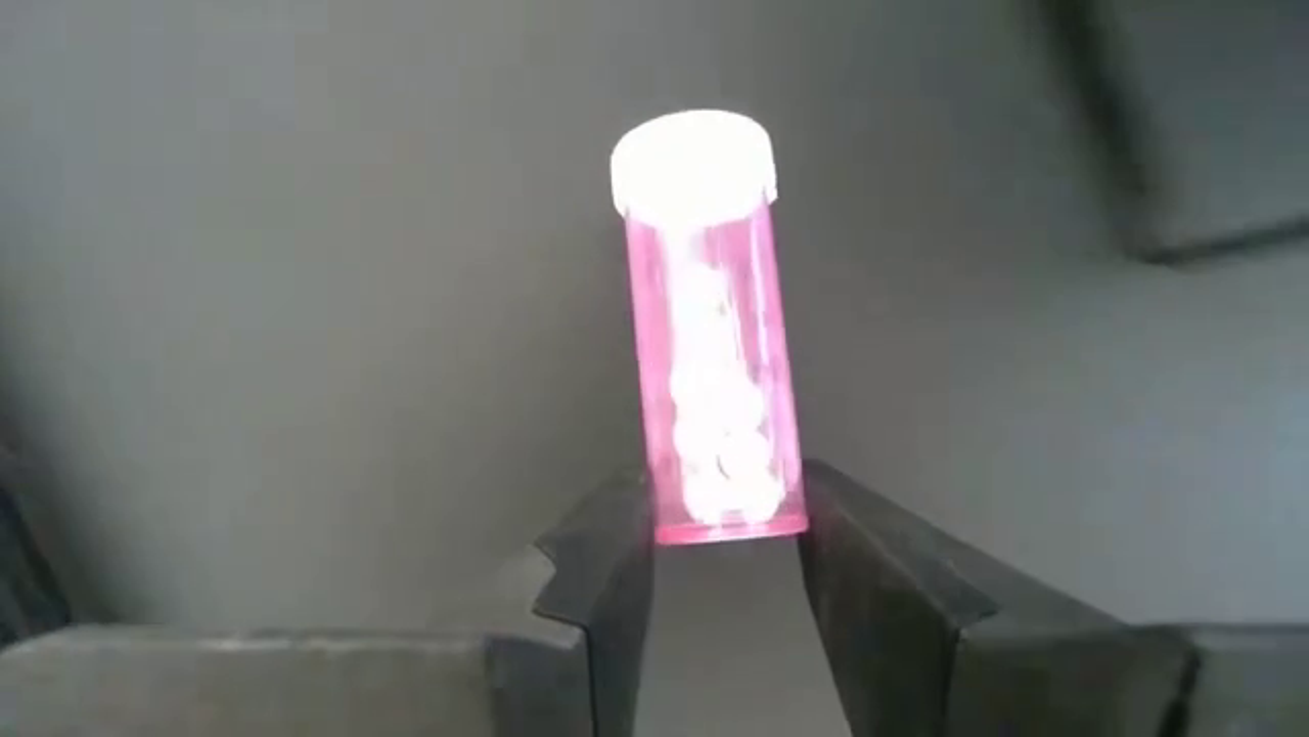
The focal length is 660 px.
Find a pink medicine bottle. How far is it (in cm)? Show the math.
Pixel: (692, 160)
Edges: (688, 111), (727, 539)
Size in pixels = √((727 − 688)² + (539 − 111)²) = 430 px
Real size ≈ 6.3 cm
Depth = focal length × real size ÷ size in pixels = 660 × 6.3 ÷ 430 = 9.7 cm
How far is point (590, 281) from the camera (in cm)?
13.0
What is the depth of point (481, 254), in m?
0.128
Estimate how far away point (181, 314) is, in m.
0.124
